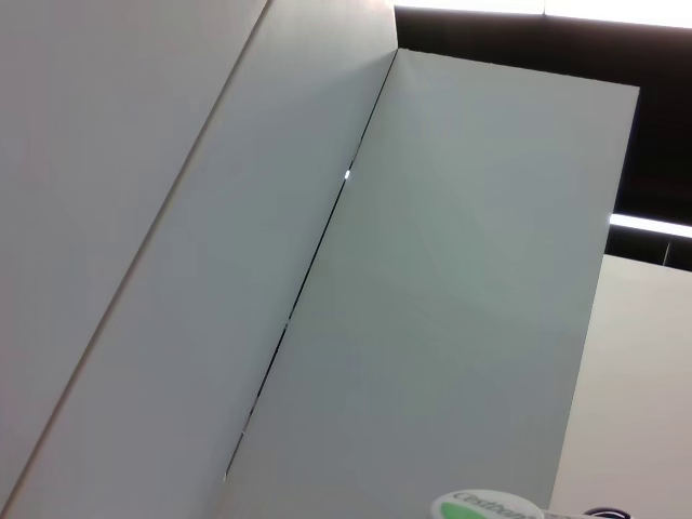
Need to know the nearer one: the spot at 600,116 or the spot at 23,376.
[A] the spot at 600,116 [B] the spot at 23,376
[B]
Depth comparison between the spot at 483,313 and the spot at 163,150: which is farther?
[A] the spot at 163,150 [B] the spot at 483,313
[B]
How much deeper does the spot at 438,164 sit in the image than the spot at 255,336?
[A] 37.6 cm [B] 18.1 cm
[B]
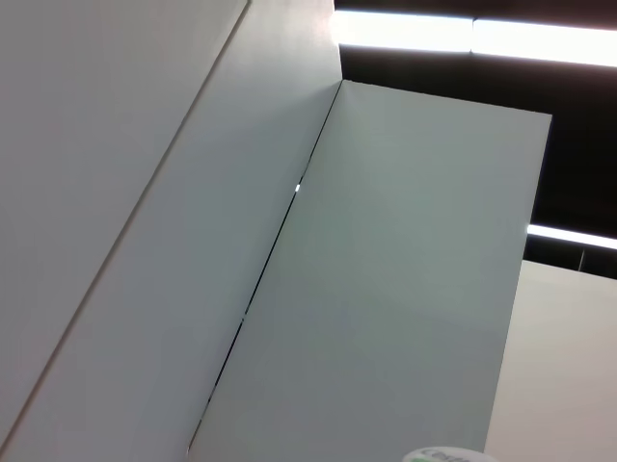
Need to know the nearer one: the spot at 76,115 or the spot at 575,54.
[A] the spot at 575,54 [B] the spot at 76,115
[B]
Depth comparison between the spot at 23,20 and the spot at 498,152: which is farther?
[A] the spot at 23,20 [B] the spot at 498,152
[B]
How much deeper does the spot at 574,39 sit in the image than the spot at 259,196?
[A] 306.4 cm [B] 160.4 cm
[B]
